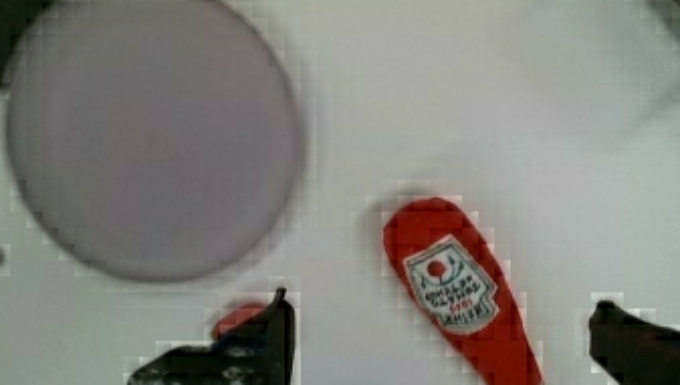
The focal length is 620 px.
Q1. Distance of the ketchup at (467, 303) from the lens in centimeters? Number only.
A1. 48.0

Q2. For this image, determine the depth of the spot at pixel (539, 174). I need it in centimeters. Number only.
A2. 49.6

Q3. Tell me how far it is between the ketchup at (467, 303) and the spot at pixel (329, 37). I need it in centimeters. Number only.
A3. 22.7

Q4. What distance separates the spot at pixel (200, 295) from the camera in centimeters? Number only.
A4. 47.0

Q5. Straight-line distance, the spot at pixel (335, 194) to the spot at pixel (501, 109) in centimeters? Number only.
A5. 14.6

